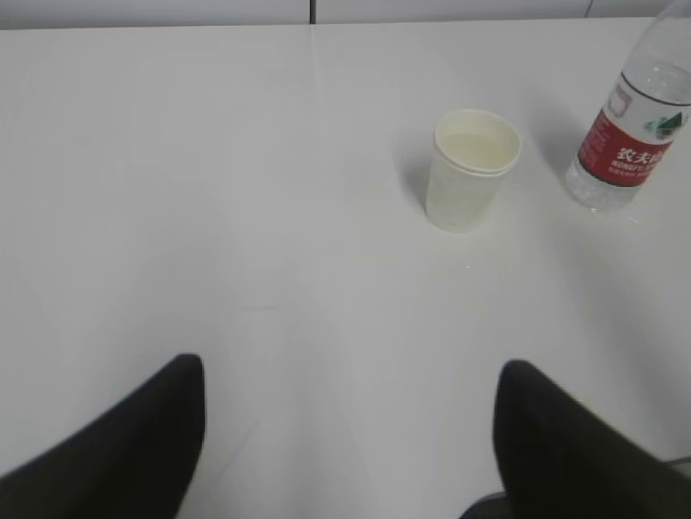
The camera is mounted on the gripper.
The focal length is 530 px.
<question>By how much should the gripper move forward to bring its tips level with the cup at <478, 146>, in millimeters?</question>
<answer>That'd be 331 mm.</answer>
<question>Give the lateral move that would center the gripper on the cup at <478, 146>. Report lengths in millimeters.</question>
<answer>About 102 mm to the right, I think.</answer>
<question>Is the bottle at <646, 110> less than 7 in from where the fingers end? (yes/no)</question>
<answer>No</answer>
